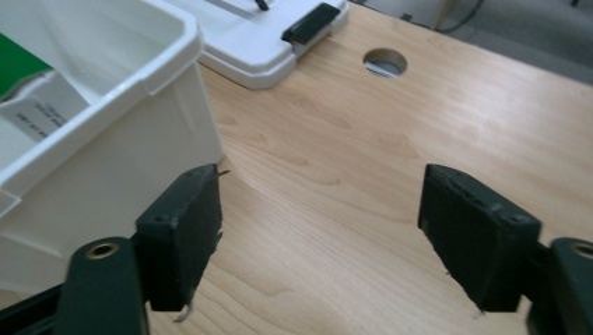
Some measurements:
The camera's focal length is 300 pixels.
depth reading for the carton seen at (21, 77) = 12.1 cm.
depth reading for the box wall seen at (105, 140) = 15.0 cm.
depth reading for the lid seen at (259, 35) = 32.0 cm.
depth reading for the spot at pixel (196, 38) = 16.3 cm.
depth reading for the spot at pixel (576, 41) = 127.7 cm.
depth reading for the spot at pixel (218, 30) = 32.8 cm.
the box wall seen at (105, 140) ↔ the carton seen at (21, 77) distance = 4.0 cm.
